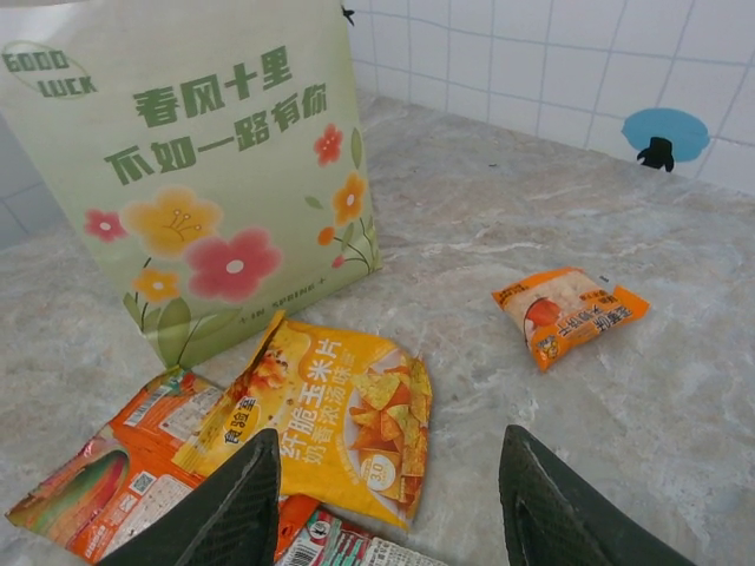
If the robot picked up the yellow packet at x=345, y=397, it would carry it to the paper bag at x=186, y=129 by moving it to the left in the frame.
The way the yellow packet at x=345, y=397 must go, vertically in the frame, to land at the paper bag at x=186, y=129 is up.
